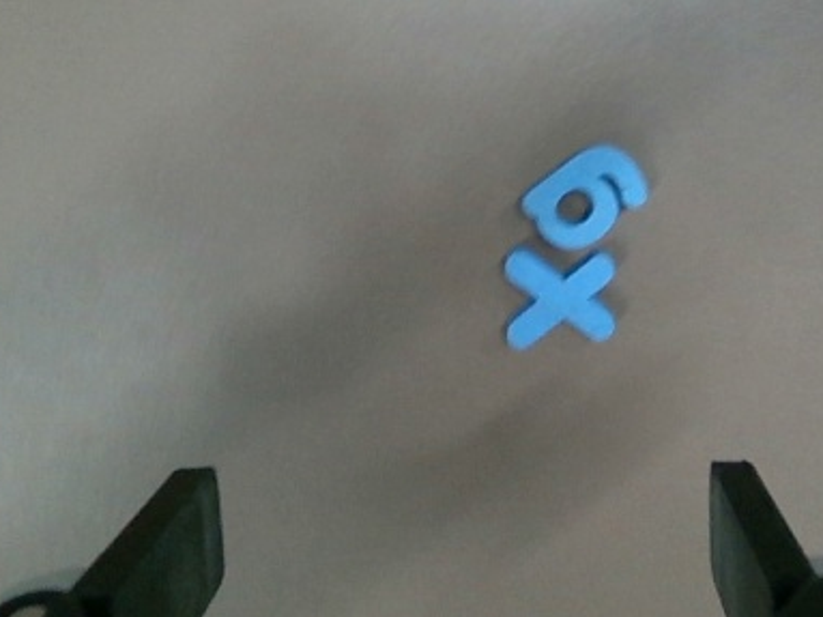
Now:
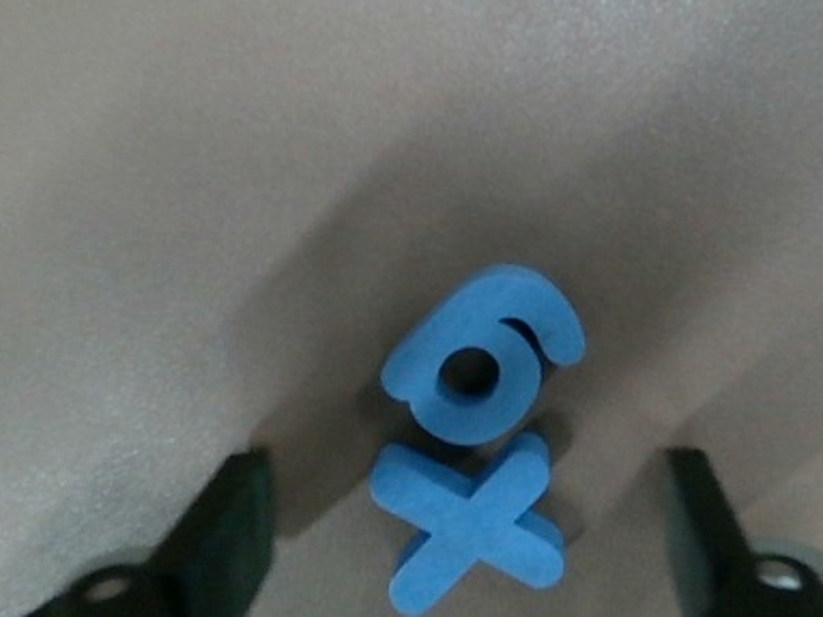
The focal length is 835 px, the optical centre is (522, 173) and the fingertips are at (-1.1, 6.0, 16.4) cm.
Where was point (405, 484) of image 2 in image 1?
[524, 269]
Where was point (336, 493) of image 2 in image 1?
[480, 272]
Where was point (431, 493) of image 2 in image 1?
[540, 276]
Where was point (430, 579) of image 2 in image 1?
[533, 327]
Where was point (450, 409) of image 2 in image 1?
[561, 226]
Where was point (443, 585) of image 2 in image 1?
[540, 332]
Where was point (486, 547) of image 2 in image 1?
[569, 311]
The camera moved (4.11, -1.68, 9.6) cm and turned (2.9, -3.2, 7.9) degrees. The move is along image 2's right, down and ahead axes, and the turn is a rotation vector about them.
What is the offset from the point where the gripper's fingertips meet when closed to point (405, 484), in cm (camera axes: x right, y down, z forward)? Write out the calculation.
In image 1: (524, 269)
Lens distortion: small
Corrected for the turn = (524, 269) rotated by (-2.9, 3.2, -7.9) degrees = (587, 308)
Parallax in x = 587 - 405 = 182 px
Pixels from centre = 587 - 522 = 65 px
Depth = (focal length · move right - pixels from centre · move ahead) / parallax = (835 · 4.11 - 65 · 9.6) / 182 = (3431.85 - 624) / 182 = 2807.85 / 182 = 15.4 cm
Right of the camera = (x - centre x) · depth / focal length = (405 - 522) · 15.4 / 835 = -2.2 cm
Down from the camera = (y - centre y) · depth / focal length = (484 - 173) · 15.4 / 835 = 5.7 cm
Offset = (right, down, depth) - fingertips = (-2.2, 5.7, 15.4) - (-1.1, 6.0, 16.4) = (-1.1, -0.3, -1.0) cm
Between the fingers? yes
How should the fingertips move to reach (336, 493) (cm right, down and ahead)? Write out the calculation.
In image 1: (480, 272)
Lens distortion: small
Corrected for the turn = (480, 272) rotated by (-2.9, 3.2, -7.9) degrees = (543, 317)
Parallax in x = 543 - 336 = 207 px
Pixels from centre = 543 - 522 = 21 px
Depth = (focal length · move right - pixels from centre · move ahead) / parallax = (835 · 4.11 - 21 · 9.6) / 207 = (3431.85 - 201.6) / 207 = 3230.25 / 207 = 15.6 cm
Right of the camera = (x - centre x) · depth / focal length = (336 - 522) · 15.6 / 835 = -3.5 cm
Down from the camera = (y - centre y) · depth / focal length = (493 - 173) · 15.6 / 835 = 6.0 cm
Offset = (right, down, depth) - fingertips = (-3.5, 6.0, 15.6) - (-1.1, 6.0, 16.4) = (-2.4, 0.0, -0.8) cm
Between the fingers? maybe
